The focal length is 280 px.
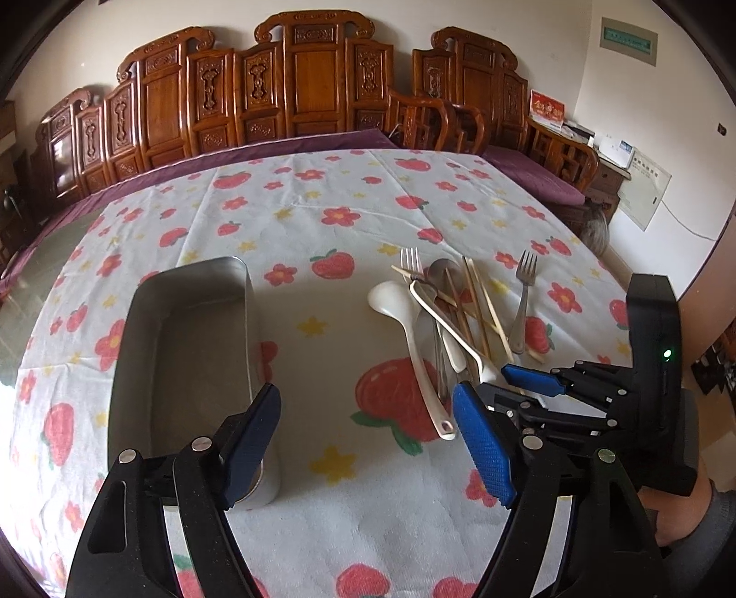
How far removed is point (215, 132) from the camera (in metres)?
0.91

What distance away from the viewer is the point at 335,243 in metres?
0.34

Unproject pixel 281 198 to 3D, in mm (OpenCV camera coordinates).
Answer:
(-139, -184, 416)

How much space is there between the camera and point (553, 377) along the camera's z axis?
18.1 centimetres

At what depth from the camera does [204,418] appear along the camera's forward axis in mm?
189

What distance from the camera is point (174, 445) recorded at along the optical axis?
0.554 feet

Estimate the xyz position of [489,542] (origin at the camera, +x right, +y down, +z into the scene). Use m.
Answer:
(0.089, 0.168, 0.142)

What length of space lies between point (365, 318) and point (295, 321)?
6.8cm

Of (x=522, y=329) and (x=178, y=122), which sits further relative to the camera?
(x=178, y=122)

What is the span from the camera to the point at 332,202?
0.41 metres

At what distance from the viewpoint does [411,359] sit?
0.800 ft

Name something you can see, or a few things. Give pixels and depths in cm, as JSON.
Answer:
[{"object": "strawberry-print tablecloth", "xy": [322, 506], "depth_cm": 16.1}]

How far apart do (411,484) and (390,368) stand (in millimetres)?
99

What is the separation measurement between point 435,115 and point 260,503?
1.05 m

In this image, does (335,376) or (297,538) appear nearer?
(297,538)

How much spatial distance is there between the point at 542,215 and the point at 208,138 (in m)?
1.28

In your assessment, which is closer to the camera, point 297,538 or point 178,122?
point 297,538

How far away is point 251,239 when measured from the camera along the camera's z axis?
34.3 centimetres
